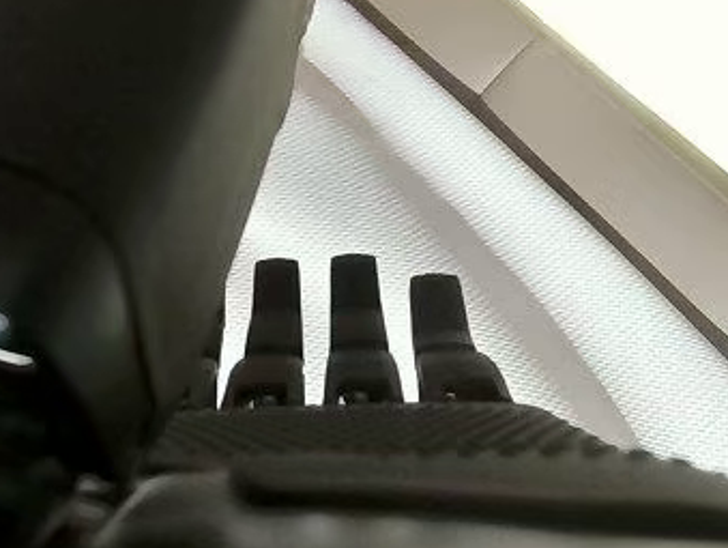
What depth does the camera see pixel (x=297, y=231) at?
350 mm.
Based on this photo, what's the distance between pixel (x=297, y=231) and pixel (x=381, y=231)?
About 46 mm.
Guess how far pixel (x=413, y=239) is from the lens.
Close to 360 mm.
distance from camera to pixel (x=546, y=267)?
Looks like 375 mm.
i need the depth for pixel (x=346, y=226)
Depth: 355 mm.
